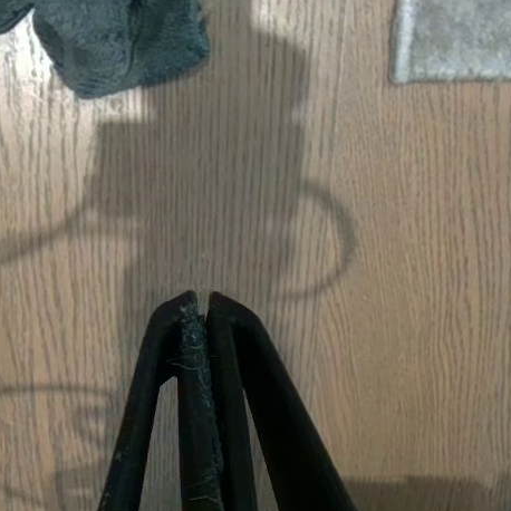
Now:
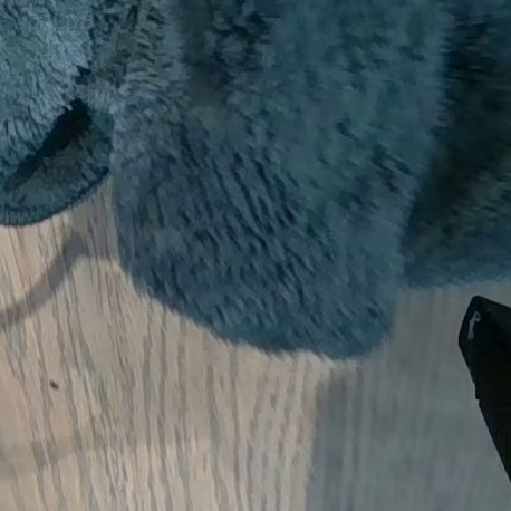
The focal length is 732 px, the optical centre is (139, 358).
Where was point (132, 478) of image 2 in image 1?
[19, 220]
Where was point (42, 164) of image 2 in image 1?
out of view
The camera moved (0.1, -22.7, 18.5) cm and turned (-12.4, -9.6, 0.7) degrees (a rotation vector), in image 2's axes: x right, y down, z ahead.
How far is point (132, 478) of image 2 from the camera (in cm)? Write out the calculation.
Same point in image 1: (19, 220)
Lens distortion: small
Corrected for the turn = (19, 220) rotated by (12.4, 9.6, -0.7) degrees = (137, 50)
Shift in y = 50 - 478 = -428 px
Pixels from centre = 50 - 358 = -308 px
Depth = (focal length * move down - pixels from centre * move ahead) / shift = (732 * (-22.7) - (-308) * 18.5) / (-428) = (-16616.4 - (-5698)) / (-428) = -10918.4 / (-428) = 25.5 cm
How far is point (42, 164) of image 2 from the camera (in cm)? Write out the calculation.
Same point in image 1: out of view, so can't triangulate
Depth by eye: about 12.9 cm
